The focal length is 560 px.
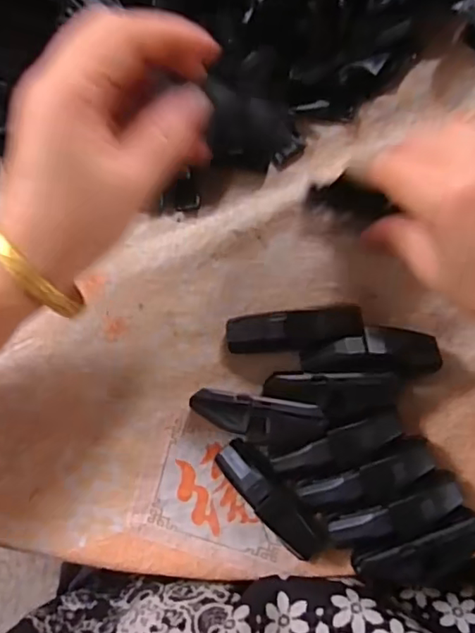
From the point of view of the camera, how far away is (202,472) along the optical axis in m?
0.317

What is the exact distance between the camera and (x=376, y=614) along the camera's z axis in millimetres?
281

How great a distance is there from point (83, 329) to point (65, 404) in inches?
1.74

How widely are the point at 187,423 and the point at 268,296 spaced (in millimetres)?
87

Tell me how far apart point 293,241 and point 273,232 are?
0.043ft

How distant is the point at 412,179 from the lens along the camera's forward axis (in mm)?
265

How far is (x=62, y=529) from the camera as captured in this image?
31.3 centimetres

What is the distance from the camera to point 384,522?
0.968 feet

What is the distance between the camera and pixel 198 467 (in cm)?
31.7

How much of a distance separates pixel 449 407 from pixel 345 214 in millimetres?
124

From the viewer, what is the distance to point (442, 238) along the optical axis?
260mm

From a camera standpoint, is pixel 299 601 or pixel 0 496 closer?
pixel 299 601

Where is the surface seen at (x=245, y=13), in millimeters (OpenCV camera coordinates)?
(3, -158, 302)

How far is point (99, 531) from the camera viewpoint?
31.2 cm

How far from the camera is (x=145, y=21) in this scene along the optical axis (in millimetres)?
226

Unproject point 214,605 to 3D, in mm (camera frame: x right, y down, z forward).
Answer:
(-13, 154, 293)

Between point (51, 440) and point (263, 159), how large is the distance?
20.3 centimetres

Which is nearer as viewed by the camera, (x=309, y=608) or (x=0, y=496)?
(x=309, y=608)

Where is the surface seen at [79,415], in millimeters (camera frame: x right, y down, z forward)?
(-92, 58, 320)

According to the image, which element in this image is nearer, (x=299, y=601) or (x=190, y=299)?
(x=299, y=601)
